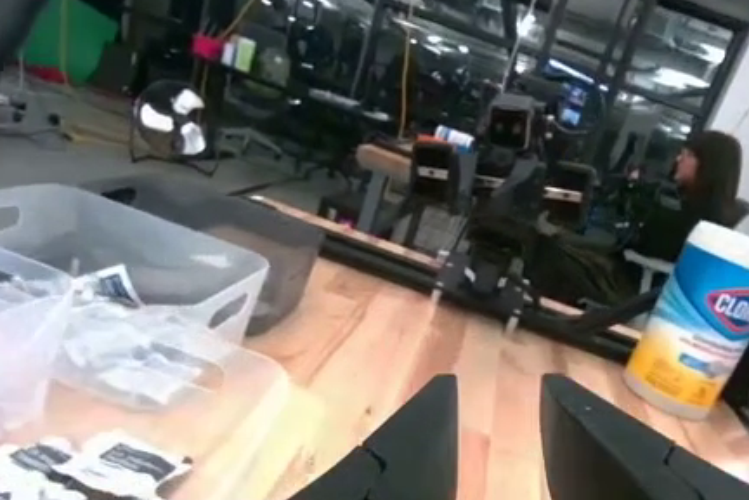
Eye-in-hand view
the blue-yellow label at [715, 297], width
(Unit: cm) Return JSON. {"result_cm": 10.3}
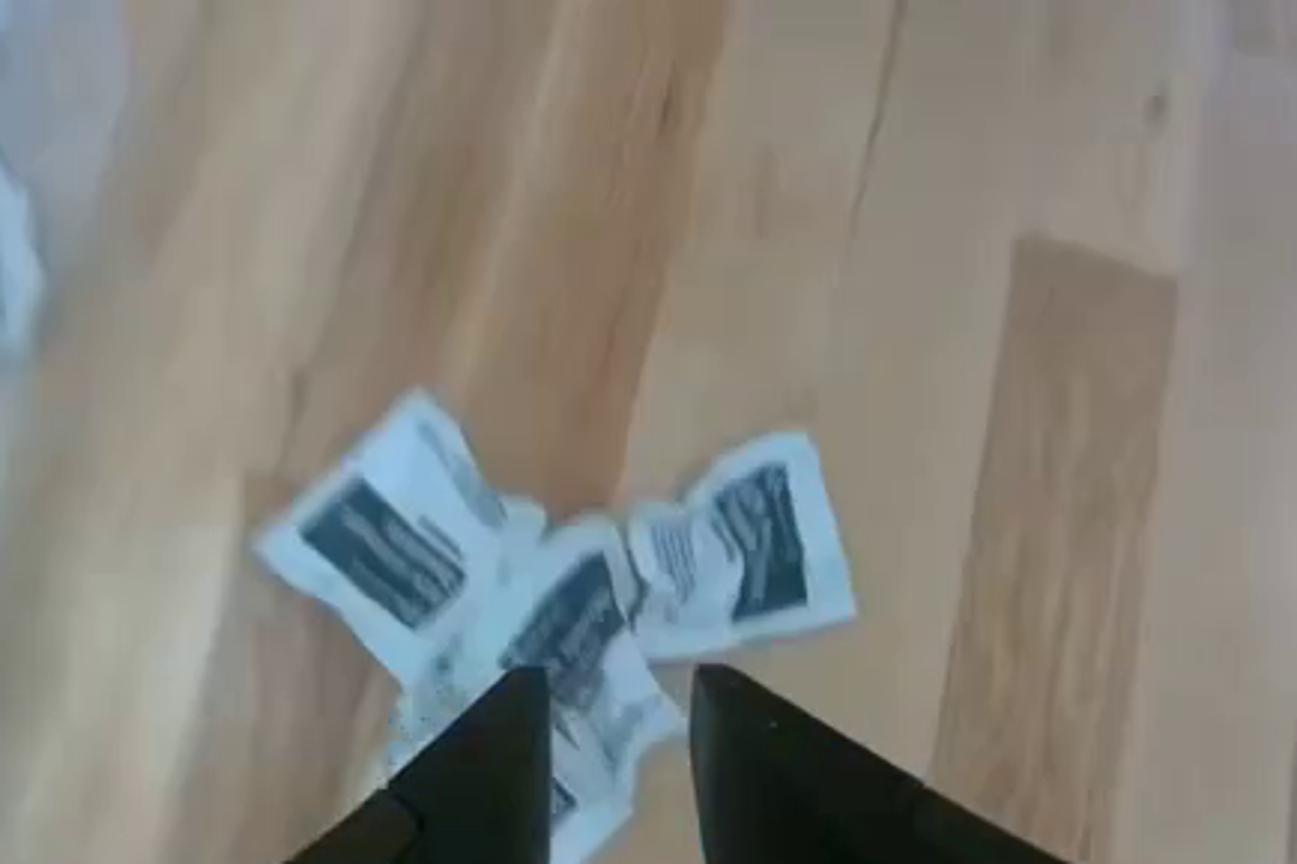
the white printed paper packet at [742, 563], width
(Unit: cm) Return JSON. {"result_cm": 4.9}
